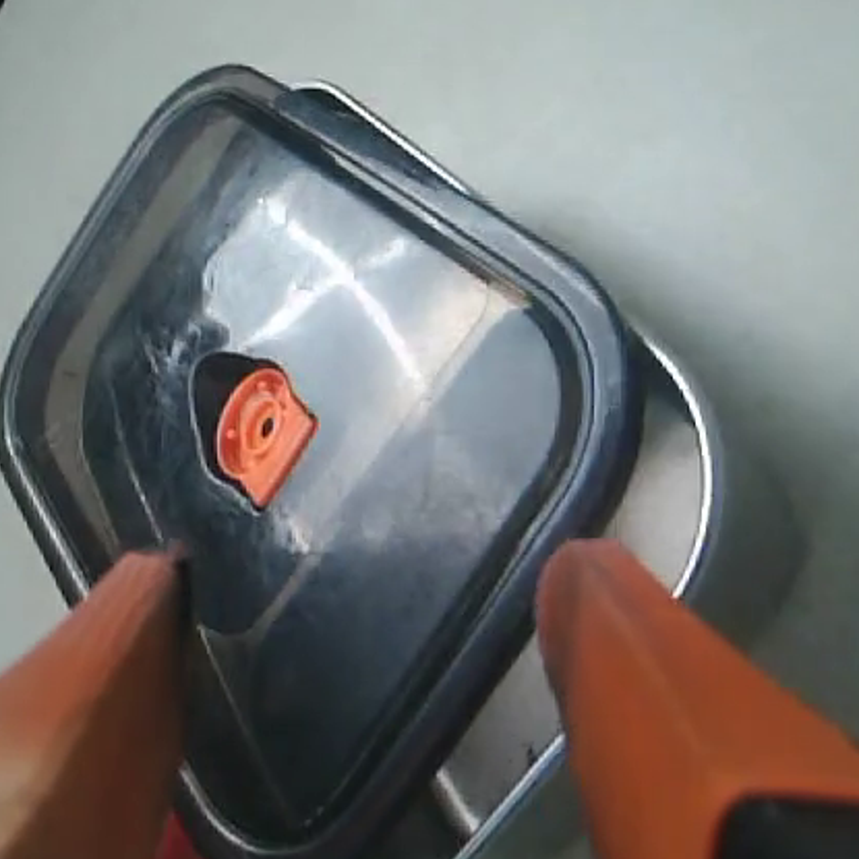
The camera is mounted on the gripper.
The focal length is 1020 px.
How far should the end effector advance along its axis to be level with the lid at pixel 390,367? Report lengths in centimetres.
It's 12.1 cm.

